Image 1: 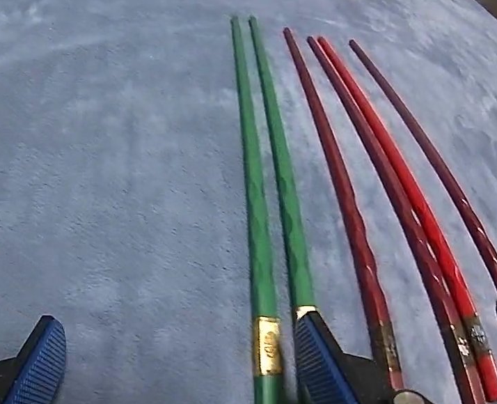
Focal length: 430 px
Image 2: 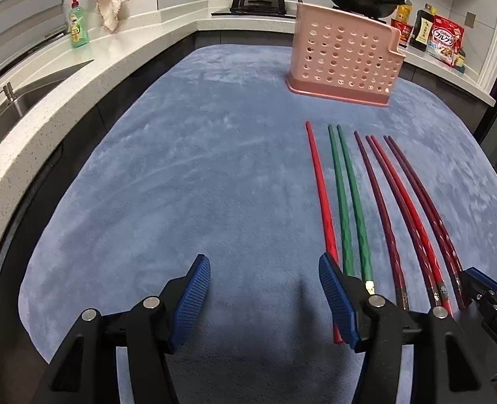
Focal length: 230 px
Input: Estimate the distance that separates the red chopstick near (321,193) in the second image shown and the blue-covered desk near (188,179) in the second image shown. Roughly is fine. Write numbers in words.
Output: twelve centimetres
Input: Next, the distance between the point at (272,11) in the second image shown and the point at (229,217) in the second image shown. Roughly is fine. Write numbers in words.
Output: ninety centimetres
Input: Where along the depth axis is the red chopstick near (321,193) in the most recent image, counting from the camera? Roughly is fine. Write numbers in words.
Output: twenty centimetres
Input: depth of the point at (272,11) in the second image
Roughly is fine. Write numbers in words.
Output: sixty-six centimetres
